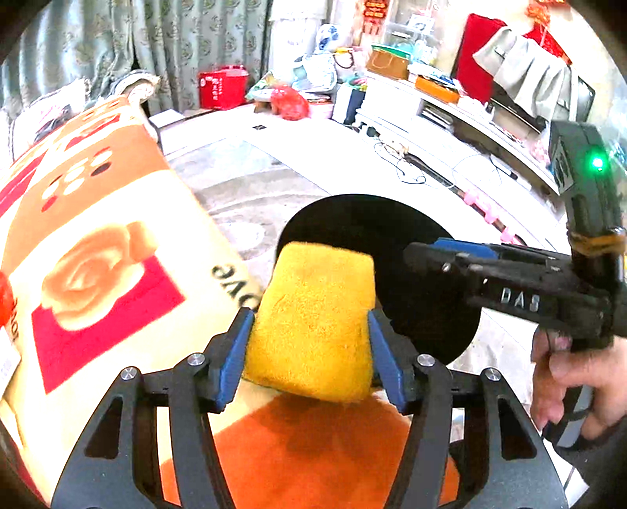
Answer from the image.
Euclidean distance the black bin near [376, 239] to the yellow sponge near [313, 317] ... 20.4 centimetres
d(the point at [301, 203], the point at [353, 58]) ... 141.2 centimetres
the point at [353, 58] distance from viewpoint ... 137.8 centimetres
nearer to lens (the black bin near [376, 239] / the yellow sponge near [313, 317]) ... The yellow sponge
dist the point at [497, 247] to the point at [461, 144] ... 136.5 centimetres
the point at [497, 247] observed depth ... 15.3 centimetres
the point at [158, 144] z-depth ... 106.4 centimetres
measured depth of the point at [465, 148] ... 109.7 centimetres
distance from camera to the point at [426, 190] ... 119.5 centimetres
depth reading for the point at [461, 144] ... 110.3 centimetres
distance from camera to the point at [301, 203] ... 97.3 centimetres
